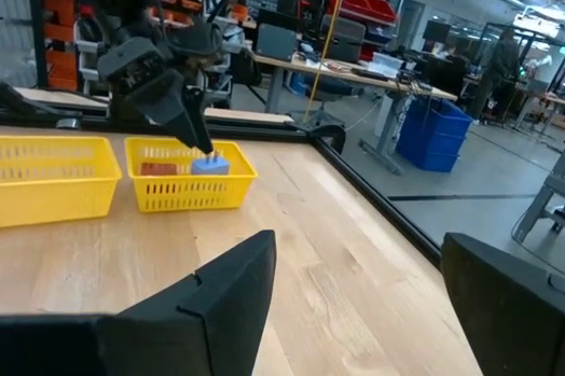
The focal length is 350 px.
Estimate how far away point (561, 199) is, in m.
2.695
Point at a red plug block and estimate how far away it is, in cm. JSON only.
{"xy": [156, 167], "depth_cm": 48.5}
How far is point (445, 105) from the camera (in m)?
3.187
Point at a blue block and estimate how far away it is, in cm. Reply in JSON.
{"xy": [215, 165], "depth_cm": 46.6}
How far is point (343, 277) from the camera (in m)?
0.411
